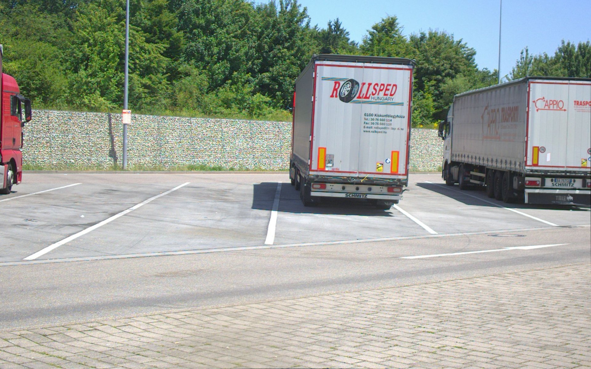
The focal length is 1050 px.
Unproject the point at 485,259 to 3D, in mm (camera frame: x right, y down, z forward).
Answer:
(2988, 1213, 16443)

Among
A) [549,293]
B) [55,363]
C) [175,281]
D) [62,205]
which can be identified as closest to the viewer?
[55,363]

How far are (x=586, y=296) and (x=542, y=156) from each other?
21.4m

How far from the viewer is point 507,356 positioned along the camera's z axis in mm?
7776

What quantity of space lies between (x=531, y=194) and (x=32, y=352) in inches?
1110

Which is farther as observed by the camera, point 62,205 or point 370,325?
point 62,205

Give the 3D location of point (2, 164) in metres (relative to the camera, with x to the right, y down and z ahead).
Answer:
(-7.86, -0.44, 28.44)

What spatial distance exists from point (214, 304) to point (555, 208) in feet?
78.3

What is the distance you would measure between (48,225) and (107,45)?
105ft

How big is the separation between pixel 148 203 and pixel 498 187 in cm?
1498

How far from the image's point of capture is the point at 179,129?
51.0 m

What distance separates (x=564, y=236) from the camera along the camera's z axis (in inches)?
864

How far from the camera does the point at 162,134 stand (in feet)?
164

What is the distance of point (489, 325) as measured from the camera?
9.11m

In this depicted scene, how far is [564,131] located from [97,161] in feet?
75.2

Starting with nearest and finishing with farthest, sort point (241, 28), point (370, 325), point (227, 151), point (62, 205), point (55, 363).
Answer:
point (55, 363) → point (370, 325) → point (62, 205) → point (227, 151) → point (241, 28)

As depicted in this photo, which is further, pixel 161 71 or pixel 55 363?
pixel 161 71

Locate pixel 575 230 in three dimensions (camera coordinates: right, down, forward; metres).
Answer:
(6.49, 1.14, 24.32)

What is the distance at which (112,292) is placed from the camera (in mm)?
11627

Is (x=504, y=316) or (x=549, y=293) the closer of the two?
(x=504, y=316)

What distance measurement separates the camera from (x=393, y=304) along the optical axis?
1024 centimetres

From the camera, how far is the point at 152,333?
8.24m

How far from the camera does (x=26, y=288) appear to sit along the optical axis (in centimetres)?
1203
